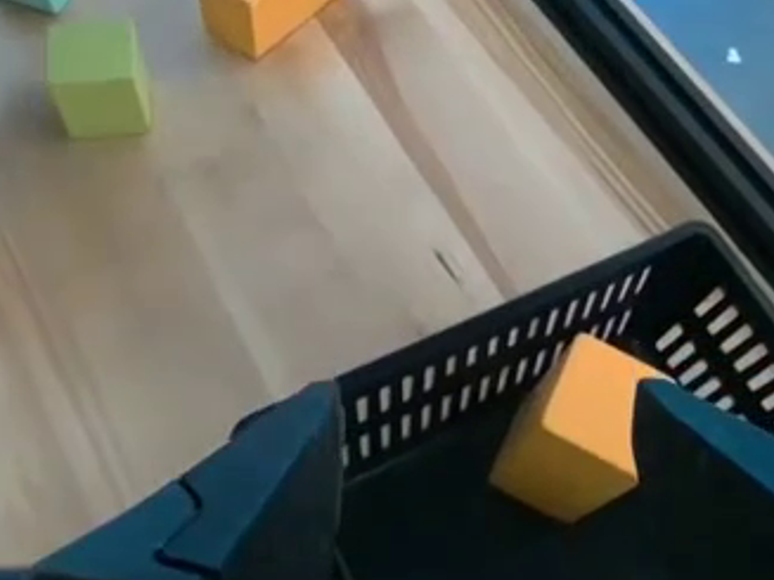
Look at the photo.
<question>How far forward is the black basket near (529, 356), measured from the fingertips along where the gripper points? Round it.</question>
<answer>12 cm</answer>
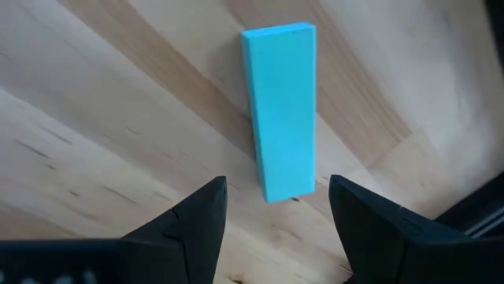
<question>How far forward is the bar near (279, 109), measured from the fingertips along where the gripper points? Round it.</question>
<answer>2 cm</answer>
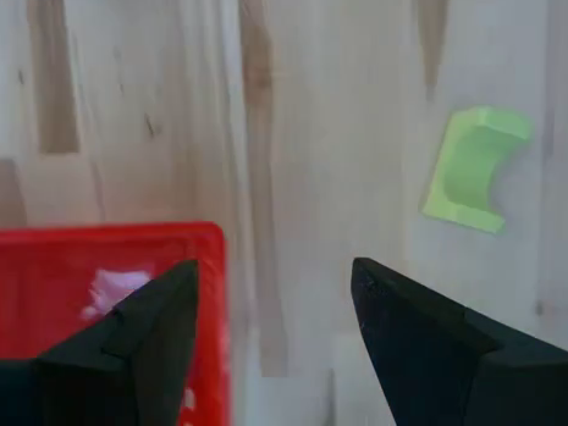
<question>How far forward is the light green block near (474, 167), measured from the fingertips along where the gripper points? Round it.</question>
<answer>13 cm</answer>
